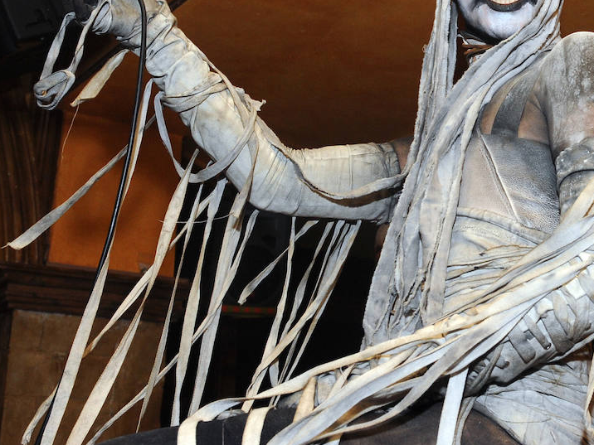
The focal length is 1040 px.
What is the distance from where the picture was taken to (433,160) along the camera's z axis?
4.54 feet

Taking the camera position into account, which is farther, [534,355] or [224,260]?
[224,260]

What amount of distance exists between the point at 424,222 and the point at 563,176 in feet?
0.64

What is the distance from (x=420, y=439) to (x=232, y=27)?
3.17m

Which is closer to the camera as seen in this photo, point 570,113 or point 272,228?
point 570,113

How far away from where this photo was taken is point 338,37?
13.7 ft

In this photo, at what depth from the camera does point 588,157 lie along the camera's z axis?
4.01 feet

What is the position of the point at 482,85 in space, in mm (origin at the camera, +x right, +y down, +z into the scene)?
(254, -188, 1409)

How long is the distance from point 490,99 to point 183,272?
13.1ft

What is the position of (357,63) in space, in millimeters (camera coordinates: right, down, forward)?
(254, -673, 4374)

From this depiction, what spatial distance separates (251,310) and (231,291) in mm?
1098

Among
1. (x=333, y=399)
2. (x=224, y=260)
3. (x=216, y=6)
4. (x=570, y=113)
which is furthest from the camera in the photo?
(x=216, y=6)

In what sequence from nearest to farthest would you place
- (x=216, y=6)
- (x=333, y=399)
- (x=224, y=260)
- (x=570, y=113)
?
(x=333, y=399)
(x=570, y=113)
(x=224, y=260)
(x=216, y=6)

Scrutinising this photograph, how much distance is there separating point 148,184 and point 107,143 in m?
0.29

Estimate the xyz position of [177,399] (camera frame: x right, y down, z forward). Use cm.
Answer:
(-16, 24, 145)

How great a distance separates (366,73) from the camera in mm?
4454

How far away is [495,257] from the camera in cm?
129

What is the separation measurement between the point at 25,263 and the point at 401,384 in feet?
13.1

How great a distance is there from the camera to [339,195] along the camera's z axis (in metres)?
1.53

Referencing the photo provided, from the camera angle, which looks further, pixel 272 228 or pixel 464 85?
pixel 272 228

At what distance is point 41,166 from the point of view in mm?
5156

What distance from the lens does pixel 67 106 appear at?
202 inches

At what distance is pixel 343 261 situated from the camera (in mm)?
1647
